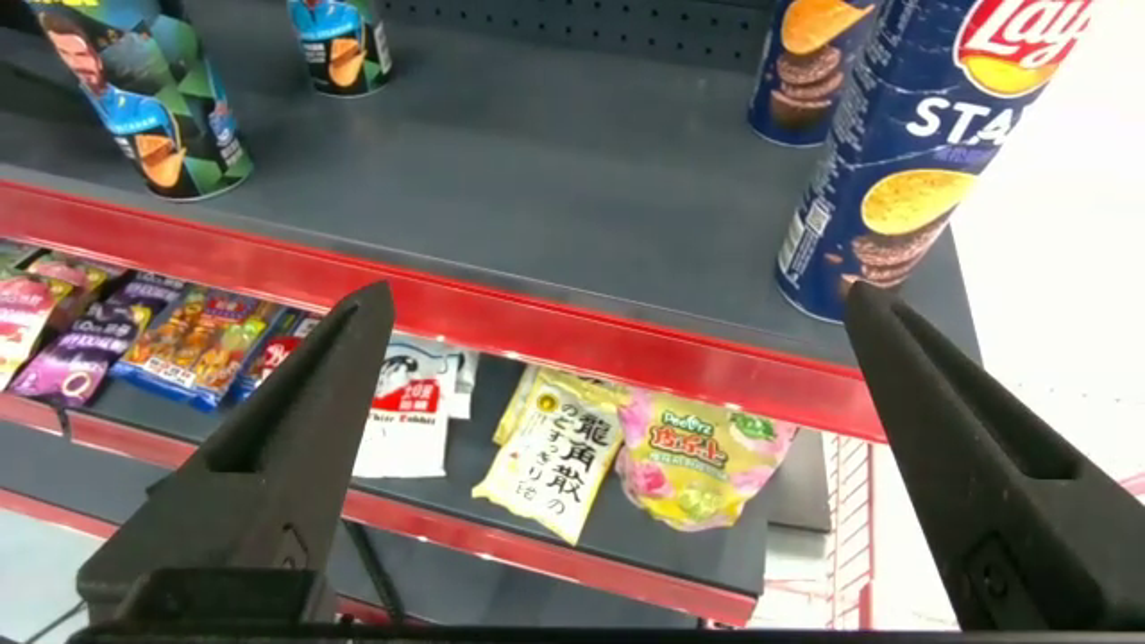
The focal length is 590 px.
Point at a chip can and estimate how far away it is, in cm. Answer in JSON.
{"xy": [959, 61], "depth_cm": 20.5}
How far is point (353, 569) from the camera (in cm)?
101.0
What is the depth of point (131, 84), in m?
0.31
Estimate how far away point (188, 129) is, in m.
0.34
